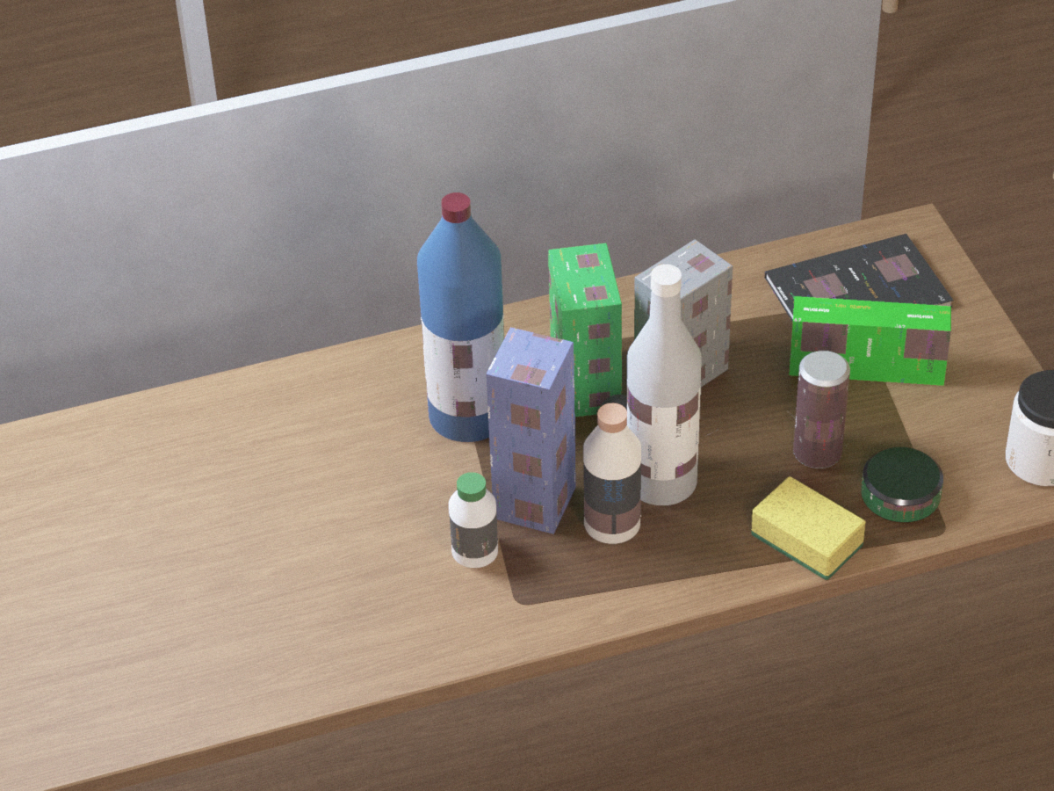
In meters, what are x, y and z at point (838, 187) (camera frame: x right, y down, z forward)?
(0.404, -0.270, 3.235)

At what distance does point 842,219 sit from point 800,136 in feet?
0.569

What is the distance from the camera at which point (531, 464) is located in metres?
2.576

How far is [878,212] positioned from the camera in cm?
416.5

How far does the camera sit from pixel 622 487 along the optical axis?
101.22 inches

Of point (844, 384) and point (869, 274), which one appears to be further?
point (869, 274)

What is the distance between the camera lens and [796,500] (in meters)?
2.615

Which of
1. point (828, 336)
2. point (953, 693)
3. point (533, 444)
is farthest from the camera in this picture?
point (953, 693)

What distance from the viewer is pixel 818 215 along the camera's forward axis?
10.692ft

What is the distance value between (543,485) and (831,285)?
49.8 cm

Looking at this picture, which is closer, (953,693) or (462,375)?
(462,375)

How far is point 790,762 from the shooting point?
3383 millimetres

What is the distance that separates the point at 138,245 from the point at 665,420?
0.731 metres

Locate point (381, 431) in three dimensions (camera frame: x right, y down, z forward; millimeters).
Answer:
(-161, 39, 2757)

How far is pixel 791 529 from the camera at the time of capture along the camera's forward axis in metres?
2.587

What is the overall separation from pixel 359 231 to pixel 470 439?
1.340ft

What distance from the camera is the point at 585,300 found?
2654mm
